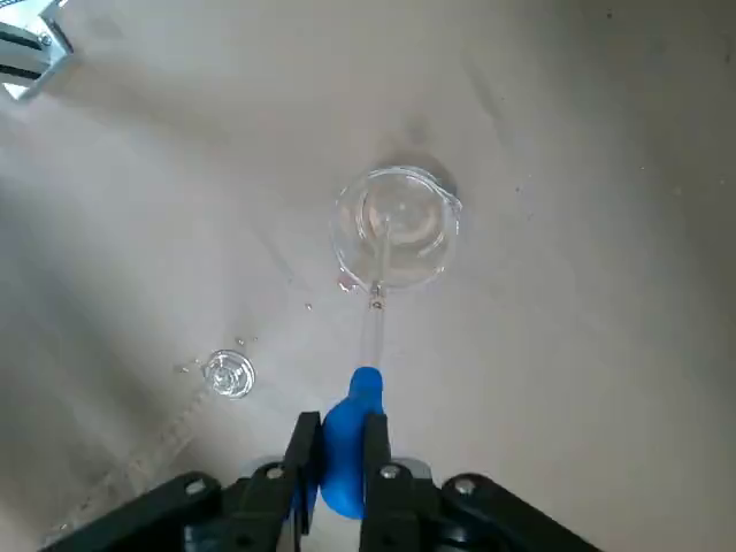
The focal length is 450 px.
Say whether the blue-bulbed pipette seen at [343, 450] is located less than 6.1 centimetres from the camera that shot this. Reply YES or NO.
NO

I need to know if the point at [543, 504] is closer than 80 centimetres to the camera. Reply YES or NO.
YES

am i right that the point at [429, 238] is further from camera than the point at [285, 409]
Reply YES or NO.
NO

